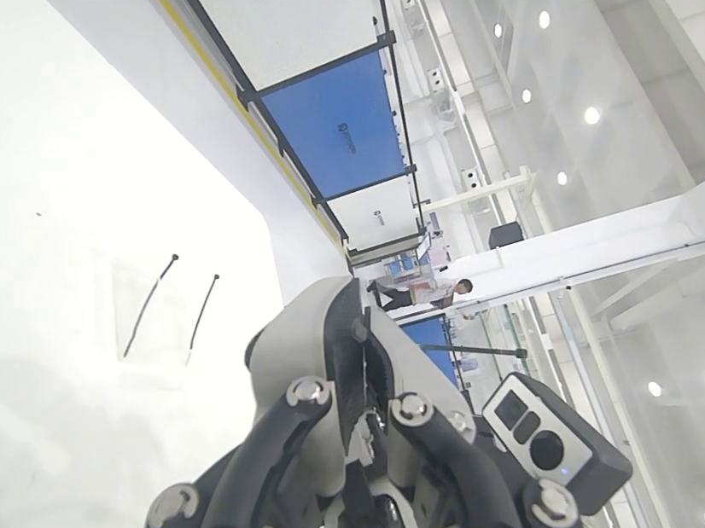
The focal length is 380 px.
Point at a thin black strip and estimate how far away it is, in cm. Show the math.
Location: (386, 41)
Endpoints: (259, 97), (394, 36)
Size in the image = sqrt((394 - 259)**2 + (97 - 36)**2) = 148 px
True size ~ 77.6 cm
Depth = focal length * true size / size in the image = 380 * 77.6 / 148 = 199.2 cm
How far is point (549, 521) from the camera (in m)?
0.065
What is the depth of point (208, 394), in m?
0.397
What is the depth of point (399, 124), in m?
2.353
